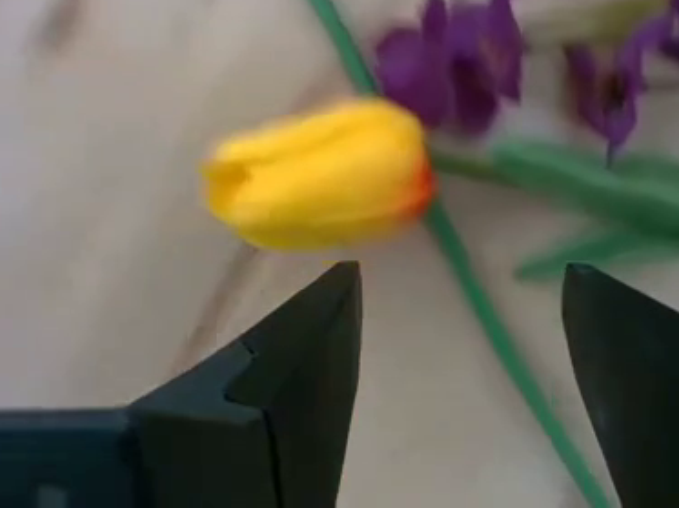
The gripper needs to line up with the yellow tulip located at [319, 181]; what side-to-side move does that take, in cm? left: 2.7 cm
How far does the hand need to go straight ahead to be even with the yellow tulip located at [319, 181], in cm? about 0.7 cm
